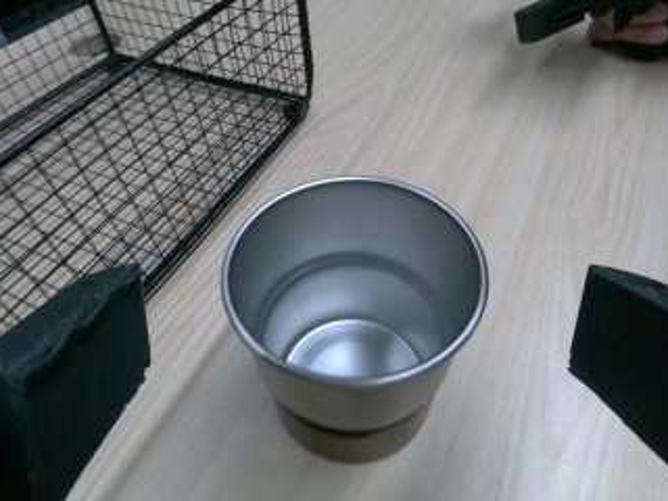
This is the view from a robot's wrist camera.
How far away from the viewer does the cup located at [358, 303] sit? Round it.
8in from the camera.
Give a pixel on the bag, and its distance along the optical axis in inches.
I don't see any bag in this image.
